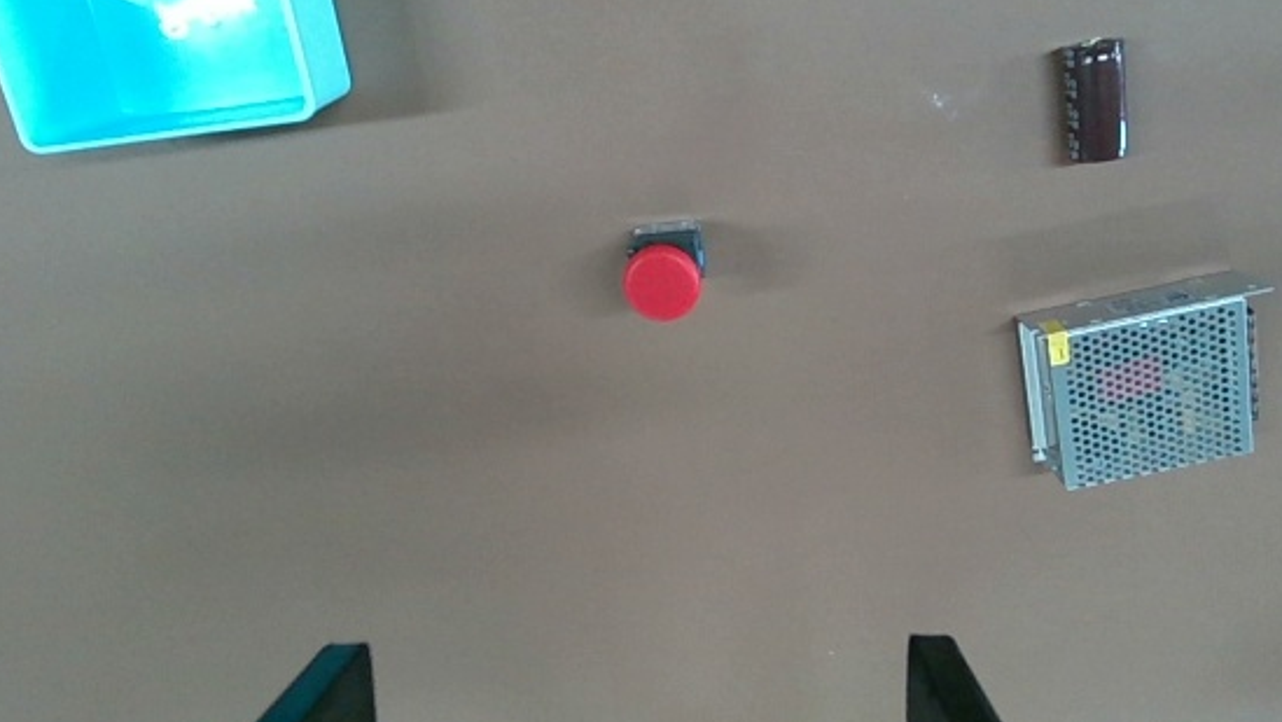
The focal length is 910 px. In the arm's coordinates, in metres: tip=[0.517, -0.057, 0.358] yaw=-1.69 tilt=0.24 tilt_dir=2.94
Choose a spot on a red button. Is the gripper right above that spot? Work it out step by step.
Red button: at (662, 274)
Spot straight below the gripper: (694, 234)
Gap right in the picture ≈ -0.015 m
Gap up in the picture ≈ -0.010 m
Picture right, in the arm's axes = (cos(yaw), sin(yaw)) = (cos(-1.69), sin(-1.69)) = (-0.119, -0.993)
Picture up, in the arm's axes = (-sin(yaw), cos(yaw)) = (0.993, -0.119)
Move = gap right × picture right + gap up × picture up = -0.015 × (-0.119, -0.993) + (-0.010) × (0.993, -0.119) = (-0.008, 0.016) m
Goal = tip + move = (0.517, -0.057) + (-0.008, 0.016) = (0.509, -0.041) m
Length of the move = √((-0.008)² + 0.016²) = 0.018 m
Lined up (within 0.02 m)? 0.018 < 0.02, so yes
